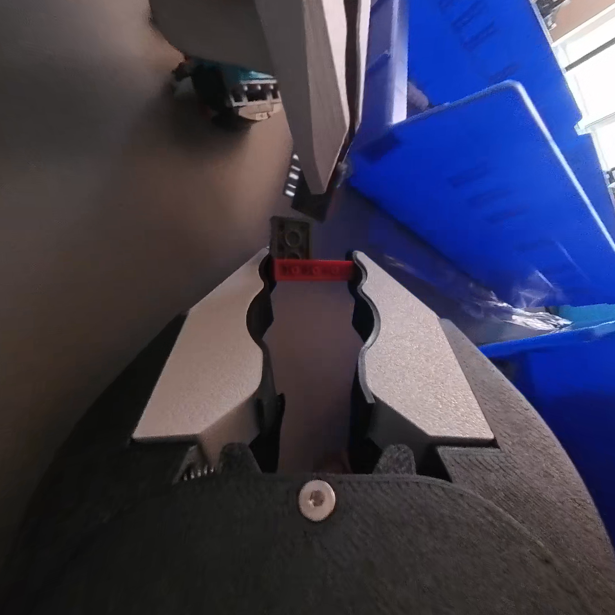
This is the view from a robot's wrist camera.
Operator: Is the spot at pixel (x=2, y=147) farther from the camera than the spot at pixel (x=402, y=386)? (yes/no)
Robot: yes
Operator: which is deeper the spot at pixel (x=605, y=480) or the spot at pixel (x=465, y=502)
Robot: the spot at pixel (x=605, y=480)
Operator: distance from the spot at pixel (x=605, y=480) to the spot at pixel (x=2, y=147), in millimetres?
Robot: about 482 millimetres
